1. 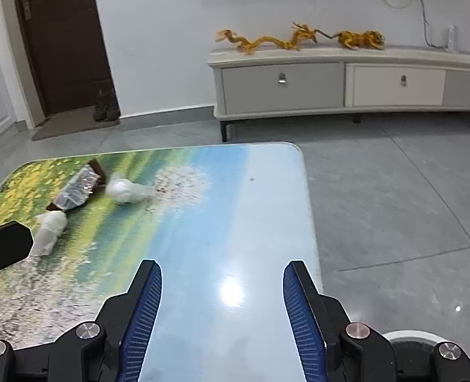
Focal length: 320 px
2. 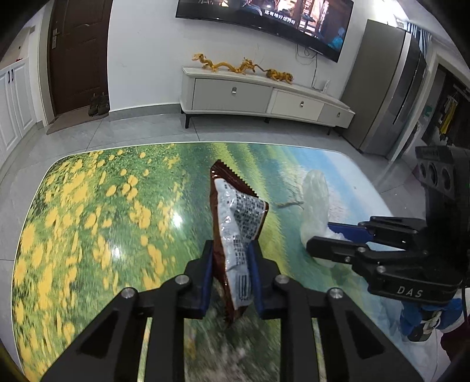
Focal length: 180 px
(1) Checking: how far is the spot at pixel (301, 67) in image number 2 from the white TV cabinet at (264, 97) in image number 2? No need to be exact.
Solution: 2 feet.
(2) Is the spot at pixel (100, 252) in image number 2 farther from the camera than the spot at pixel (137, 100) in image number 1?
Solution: No.
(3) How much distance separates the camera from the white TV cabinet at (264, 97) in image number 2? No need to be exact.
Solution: 4 feet.
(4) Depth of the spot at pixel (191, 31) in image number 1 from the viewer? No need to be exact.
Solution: 5 feet.
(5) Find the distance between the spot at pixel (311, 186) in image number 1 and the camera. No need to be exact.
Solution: 4 feet.
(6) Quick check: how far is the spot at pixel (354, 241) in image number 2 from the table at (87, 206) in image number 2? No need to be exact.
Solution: 1 foot.
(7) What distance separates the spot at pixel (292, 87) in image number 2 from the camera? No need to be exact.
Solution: 4 feet.
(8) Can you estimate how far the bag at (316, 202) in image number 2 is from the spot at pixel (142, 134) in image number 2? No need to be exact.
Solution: 4 feet.
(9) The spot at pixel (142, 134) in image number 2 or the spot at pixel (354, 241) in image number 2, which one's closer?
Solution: The spot at pixel (354, 241) in image number 2.
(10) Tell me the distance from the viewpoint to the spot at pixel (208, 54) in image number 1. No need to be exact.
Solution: 5 feet.
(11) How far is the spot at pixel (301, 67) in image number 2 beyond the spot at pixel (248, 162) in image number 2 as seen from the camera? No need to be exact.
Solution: 3 feet.
